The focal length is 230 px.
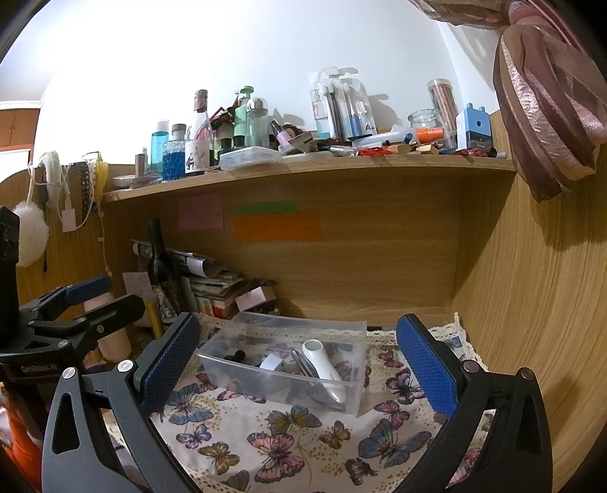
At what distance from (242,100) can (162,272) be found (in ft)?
1.292

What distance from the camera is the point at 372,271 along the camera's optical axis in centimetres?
50.8

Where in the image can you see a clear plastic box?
(359, 336)

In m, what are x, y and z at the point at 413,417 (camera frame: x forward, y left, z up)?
(0.243, -0.159, -0.244)

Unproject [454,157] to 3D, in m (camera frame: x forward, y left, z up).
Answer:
(0.232, -0.187, 0.111)

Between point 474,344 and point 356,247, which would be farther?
point 356,247

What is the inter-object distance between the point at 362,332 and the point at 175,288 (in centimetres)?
37.5

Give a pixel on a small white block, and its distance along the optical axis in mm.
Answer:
(271,363), 356 mm

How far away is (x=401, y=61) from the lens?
39.2cm

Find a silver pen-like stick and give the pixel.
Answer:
(301, 364)

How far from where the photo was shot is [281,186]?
0.507 meters

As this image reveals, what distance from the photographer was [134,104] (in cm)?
56.6

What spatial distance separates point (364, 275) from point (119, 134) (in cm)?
97.0

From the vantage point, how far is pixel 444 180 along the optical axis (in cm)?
42.3

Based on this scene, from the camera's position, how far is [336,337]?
18.52 inches

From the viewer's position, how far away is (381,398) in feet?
0.967

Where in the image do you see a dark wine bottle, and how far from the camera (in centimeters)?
(161, 273), 41.0 centimeters

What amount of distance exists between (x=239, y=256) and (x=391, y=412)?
475mm

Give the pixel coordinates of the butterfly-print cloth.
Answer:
(288, 444)

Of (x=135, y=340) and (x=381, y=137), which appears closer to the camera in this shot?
(x=381, y=137)

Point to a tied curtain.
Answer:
(547, 105)

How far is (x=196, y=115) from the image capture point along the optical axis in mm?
346

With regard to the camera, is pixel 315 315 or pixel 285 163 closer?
pixel 285 163
